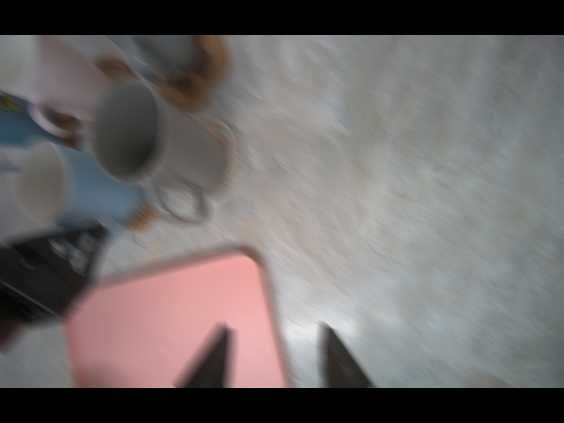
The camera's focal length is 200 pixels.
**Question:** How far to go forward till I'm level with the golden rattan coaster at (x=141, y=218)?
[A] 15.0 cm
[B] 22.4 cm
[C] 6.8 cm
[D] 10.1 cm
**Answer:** B

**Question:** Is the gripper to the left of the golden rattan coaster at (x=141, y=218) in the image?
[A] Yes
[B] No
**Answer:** B

